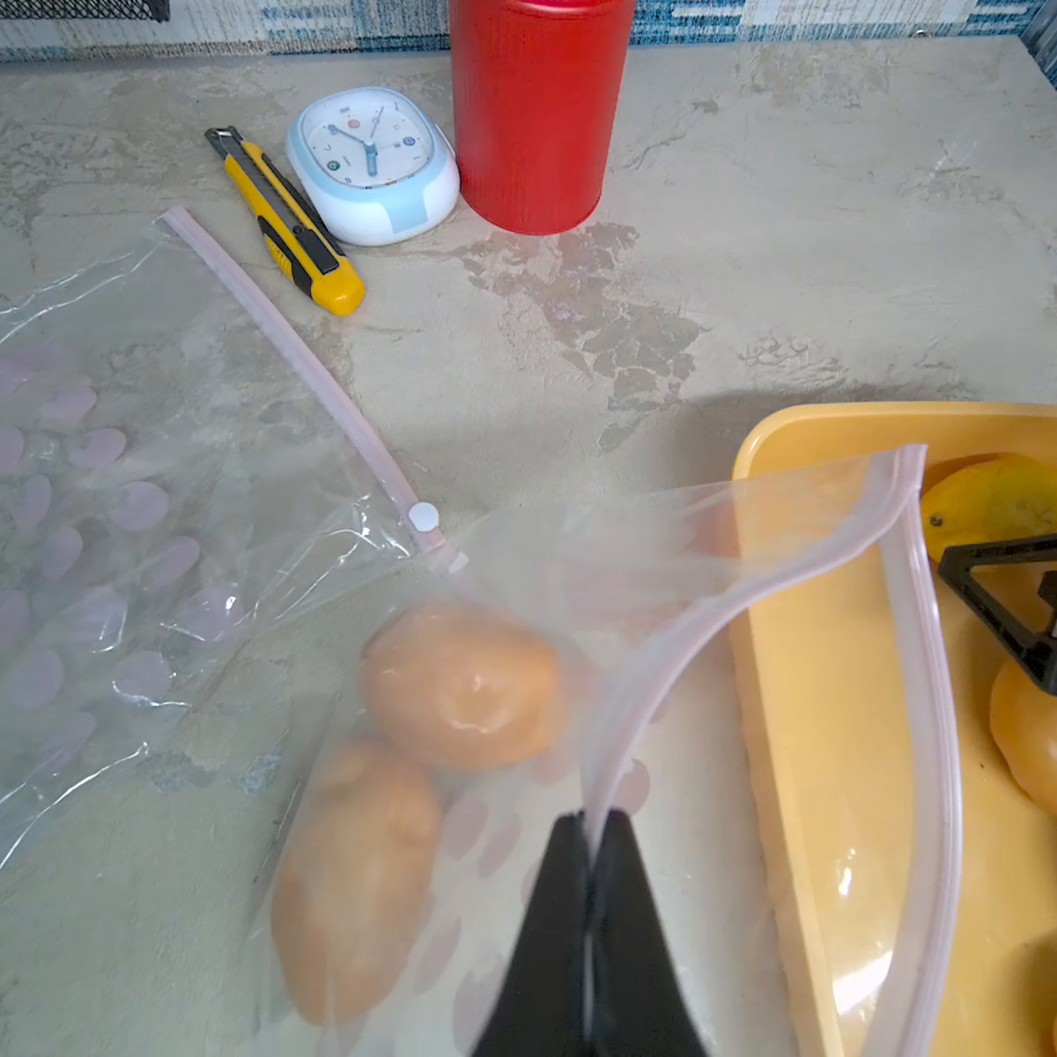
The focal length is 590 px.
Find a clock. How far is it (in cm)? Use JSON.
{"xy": [369, 151], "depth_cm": 37.9}
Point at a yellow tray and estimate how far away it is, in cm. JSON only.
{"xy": [1009, 963], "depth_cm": 28.7}
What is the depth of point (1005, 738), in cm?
29.4
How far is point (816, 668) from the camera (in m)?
0.32
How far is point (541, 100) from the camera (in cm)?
33.2
